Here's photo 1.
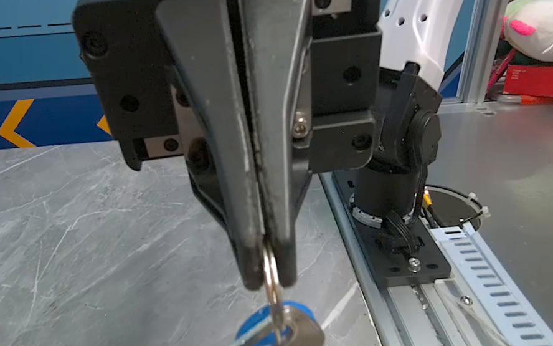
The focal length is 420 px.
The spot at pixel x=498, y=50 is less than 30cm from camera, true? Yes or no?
No.
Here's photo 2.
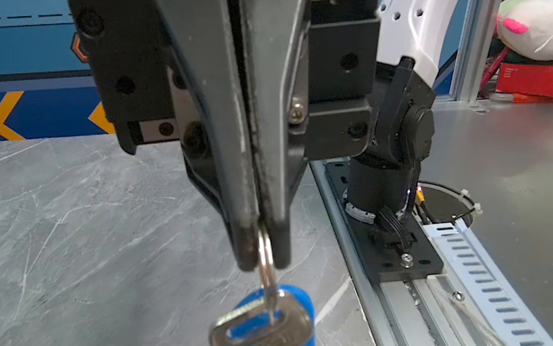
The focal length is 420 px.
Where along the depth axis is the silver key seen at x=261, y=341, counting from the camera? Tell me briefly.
10.0cm, roughly.
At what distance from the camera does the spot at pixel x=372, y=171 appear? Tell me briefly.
About 40.3cm from the camera.
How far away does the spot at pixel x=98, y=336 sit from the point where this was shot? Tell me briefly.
Maybe 31.8cm.
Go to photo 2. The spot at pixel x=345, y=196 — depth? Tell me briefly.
Depth: 45.5cm.
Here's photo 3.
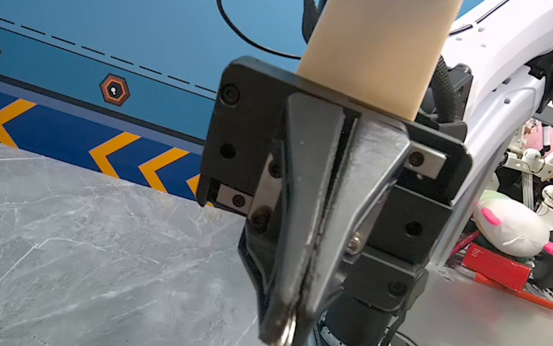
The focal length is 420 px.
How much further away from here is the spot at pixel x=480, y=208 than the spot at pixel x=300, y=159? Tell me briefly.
61.5cm, approximately.
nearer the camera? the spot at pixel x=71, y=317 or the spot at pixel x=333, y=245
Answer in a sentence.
The spot at pixel x=333, y=245 is in front.
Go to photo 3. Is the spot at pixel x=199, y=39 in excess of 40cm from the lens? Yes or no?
Yes.
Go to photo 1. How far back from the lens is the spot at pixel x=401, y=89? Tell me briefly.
35.9cm.
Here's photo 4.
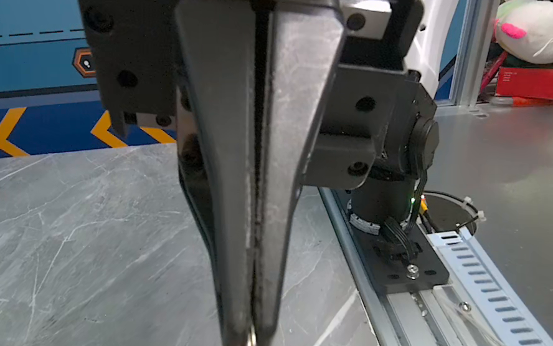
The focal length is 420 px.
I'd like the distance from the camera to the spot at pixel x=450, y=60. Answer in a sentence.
The depth is 73.2cm.
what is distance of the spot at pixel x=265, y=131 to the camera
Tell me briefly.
Close to 10.3cm.
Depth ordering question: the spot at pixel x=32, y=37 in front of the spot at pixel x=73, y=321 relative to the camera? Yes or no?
No.
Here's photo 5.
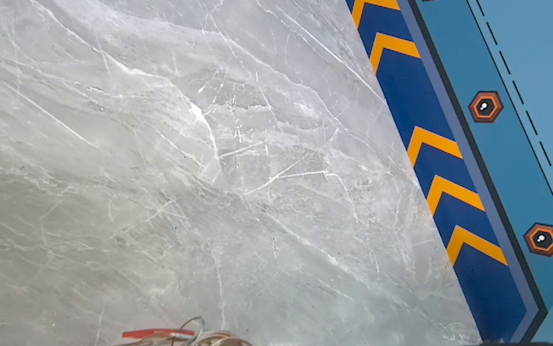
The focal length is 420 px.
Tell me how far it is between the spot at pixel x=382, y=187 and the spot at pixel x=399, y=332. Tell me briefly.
Just about 17.8cm.
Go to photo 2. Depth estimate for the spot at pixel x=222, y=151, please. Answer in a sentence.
The depth is 9.6cm.
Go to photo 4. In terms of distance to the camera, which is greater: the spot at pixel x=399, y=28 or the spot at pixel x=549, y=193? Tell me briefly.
Farther: the spot at pixel x=549, y=193
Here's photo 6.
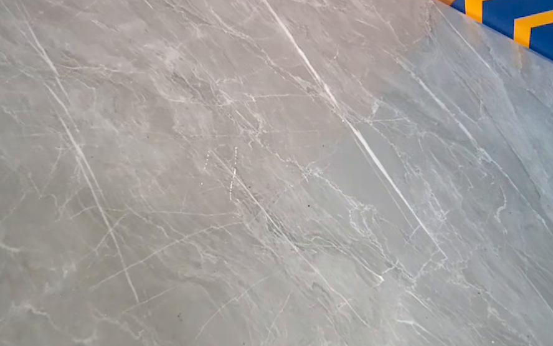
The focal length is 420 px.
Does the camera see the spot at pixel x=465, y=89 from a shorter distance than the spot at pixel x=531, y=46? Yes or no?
Yes.
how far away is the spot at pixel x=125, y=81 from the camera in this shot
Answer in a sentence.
It's 29.2cm away.
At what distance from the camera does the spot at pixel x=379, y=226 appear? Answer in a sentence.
It's about 32.0cm away.
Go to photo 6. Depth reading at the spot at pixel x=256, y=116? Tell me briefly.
32.4cm or so.
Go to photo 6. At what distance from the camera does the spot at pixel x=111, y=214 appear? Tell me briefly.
Somewhere near 24.3cm.
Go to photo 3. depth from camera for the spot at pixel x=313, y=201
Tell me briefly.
Maybe 12.0cm.
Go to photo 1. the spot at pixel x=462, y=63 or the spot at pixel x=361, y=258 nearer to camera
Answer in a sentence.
The nearer one is the spot at pixel x=361, y=258.
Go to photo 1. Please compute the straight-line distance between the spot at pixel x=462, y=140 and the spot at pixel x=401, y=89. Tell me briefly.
30.1cm or so.
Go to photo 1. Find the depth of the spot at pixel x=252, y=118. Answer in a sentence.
It's roughly 10.4cm from the lens.
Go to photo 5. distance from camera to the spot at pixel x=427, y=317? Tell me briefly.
Maybe 52.5cm.
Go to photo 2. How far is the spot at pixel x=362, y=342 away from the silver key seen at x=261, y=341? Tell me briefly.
About 24.1cm, straight-line.
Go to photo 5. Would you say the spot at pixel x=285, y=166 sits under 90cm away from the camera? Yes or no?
Yes.
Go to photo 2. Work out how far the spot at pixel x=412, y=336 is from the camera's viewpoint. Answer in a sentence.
The spot at pixel x=412, y=336 sits about 32.1cm away.
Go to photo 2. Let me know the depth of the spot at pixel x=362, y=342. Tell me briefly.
About 31.5cm.
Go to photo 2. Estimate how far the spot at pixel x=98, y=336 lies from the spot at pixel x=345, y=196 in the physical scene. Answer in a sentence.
It comes to 27.2cm.
